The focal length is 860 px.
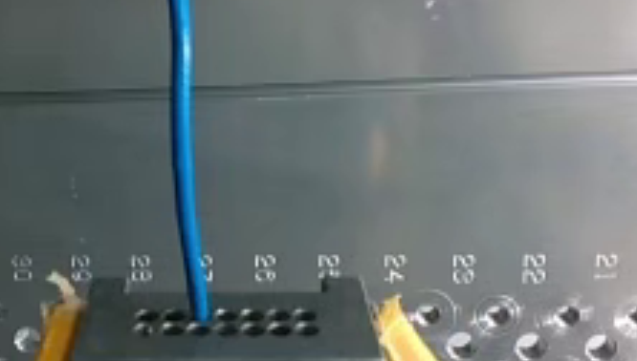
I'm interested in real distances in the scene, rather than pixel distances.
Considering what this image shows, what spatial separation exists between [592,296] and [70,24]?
17.6cm

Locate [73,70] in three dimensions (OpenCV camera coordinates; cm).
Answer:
(-7.5, -3.4, 25.9)

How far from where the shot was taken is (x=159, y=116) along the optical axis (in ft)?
0.85

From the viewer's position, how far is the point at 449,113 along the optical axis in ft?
0.85

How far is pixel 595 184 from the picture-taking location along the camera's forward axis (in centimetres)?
26.1

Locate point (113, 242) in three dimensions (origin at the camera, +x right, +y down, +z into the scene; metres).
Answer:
(-0.065, 0.020, 0.269)

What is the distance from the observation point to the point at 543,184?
0.26 meters

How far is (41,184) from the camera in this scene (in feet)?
0.87

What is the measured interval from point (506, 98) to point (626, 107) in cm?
3.3

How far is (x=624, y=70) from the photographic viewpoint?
255 millimetres

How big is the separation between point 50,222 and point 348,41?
109mm

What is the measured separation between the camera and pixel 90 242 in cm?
27.0

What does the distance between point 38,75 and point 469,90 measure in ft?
0.42

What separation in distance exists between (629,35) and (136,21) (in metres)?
0.14

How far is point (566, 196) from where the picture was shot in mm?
262

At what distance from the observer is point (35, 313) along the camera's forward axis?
0.902 ft

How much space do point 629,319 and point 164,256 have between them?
141 millimetres

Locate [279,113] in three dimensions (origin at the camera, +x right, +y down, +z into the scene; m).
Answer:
(-0.012, -0.020, 0.260)
